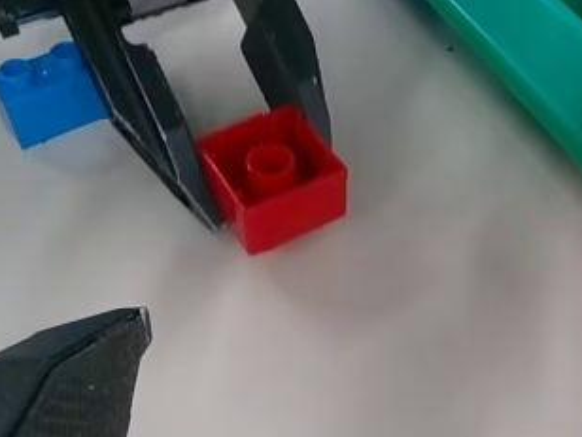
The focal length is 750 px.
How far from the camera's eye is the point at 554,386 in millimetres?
191

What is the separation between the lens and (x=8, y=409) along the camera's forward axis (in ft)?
0.23

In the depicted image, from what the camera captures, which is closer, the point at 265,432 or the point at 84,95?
the point at 265,432

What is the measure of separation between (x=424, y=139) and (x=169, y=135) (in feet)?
0.29

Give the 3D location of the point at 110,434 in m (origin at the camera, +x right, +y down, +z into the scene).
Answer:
(-0.021, 0.025, 0.088)

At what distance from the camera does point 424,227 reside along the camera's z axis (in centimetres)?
22.7

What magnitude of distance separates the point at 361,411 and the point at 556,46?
0.394 feet

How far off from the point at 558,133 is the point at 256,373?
0.11 meters

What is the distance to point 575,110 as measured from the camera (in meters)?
0.21

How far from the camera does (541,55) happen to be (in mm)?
219

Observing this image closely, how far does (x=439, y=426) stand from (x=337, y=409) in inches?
1.05

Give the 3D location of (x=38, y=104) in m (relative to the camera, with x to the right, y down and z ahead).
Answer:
(-0.074, -0.033, 0.233)

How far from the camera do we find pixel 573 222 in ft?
0.74

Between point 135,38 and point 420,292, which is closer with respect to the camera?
point 420,292

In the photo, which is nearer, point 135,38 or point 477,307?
point 477,307

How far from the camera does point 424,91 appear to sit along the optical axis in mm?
265

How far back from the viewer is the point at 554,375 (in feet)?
0.63

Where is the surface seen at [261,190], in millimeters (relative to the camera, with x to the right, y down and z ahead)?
(-8, -8, 210)

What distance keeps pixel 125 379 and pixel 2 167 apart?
16.4 centimetres

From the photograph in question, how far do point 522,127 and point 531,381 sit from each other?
0.10 meters

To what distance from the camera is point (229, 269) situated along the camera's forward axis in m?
0.22
